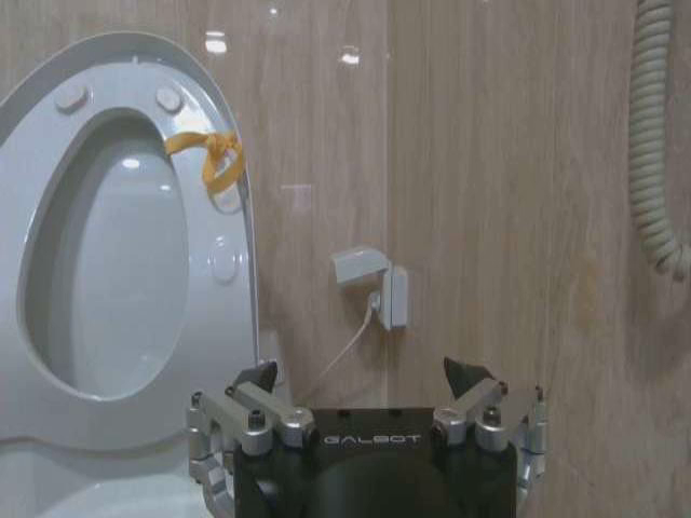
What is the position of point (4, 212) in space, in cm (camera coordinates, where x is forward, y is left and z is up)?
(44.0, 43.6, 5.1)

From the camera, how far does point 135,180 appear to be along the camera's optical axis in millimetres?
520

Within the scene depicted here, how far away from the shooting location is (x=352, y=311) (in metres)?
0.778

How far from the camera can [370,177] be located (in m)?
0.789

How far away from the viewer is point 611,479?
272 millimetres

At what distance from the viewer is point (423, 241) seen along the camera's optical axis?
0.650 meters

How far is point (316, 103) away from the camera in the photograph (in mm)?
777

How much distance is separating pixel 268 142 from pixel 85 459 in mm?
527

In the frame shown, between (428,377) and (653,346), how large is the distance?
40.2 cm

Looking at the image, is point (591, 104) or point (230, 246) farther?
point (230, 246)

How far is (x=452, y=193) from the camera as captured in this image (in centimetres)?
54.0

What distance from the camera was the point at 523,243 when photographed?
1.247ft

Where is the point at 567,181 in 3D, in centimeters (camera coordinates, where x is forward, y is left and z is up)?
(32.0, -20.5, 5.8)

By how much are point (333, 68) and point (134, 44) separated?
39.4 cm

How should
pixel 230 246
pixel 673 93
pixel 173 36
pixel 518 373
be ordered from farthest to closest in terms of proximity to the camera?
pixel 173 36
pixel 230 246
pixel 518 373
pixel 673 93

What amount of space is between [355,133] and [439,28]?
0.252m

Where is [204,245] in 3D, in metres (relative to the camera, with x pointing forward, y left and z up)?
(0.461, 0.189, 0.020)

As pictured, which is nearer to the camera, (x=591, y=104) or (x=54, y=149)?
(x=591, y=104)

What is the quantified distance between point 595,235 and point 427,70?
1.444ft

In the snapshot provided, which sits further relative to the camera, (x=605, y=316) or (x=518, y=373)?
(x=518, y=373)

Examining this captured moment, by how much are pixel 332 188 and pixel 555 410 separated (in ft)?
1.825

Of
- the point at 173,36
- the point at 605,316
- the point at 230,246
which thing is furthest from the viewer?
the point at 173,36

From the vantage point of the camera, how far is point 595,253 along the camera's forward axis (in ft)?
0.947
